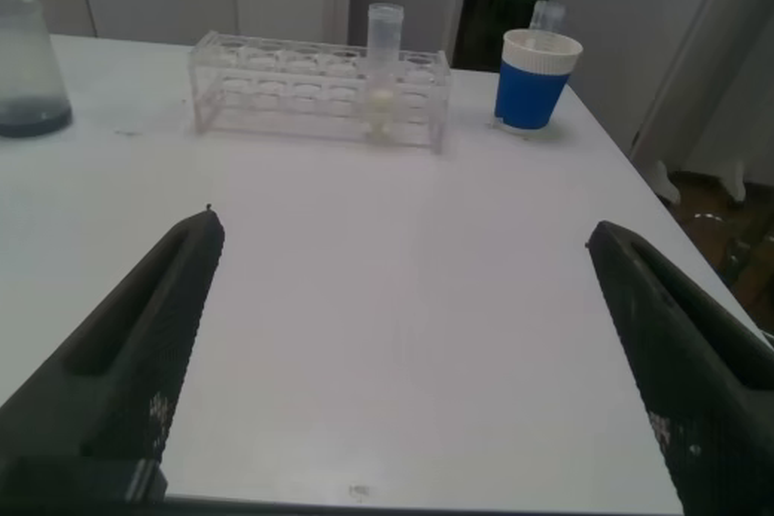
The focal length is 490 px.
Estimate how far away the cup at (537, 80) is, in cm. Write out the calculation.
Physical size ≈ 9.7 cm
Endpoints: (532, 129), (544, 31)
Apparent size = √((544 - 532)² + (129 - 31)²) = 99 px
Depth = focal length × physical size / apparent size = 490 × 9.7 / 99 = 48.0 cm
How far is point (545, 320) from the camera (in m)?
0.31
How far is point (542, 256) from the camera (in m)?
0.36
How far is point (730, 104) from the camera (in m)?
1.69
